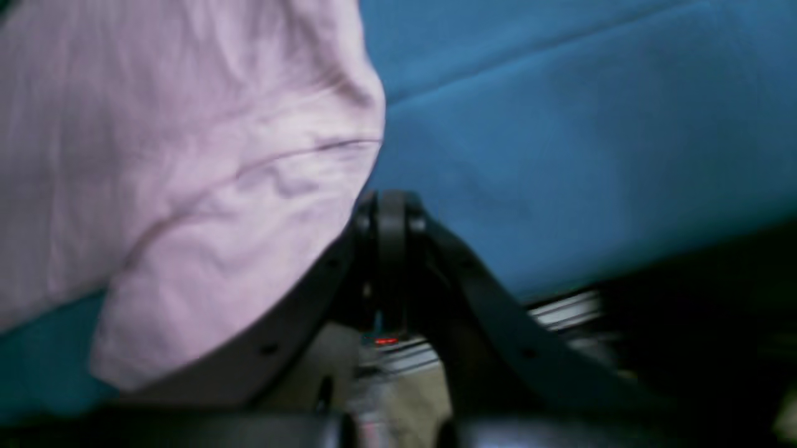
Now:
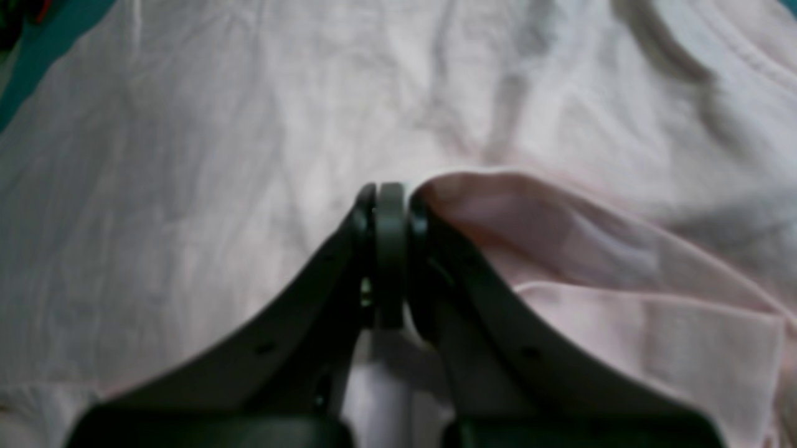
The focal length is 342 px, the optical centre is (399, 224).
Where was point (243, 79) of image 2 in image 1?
[143, 72]
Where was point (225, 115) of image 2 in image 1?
[133, 95]
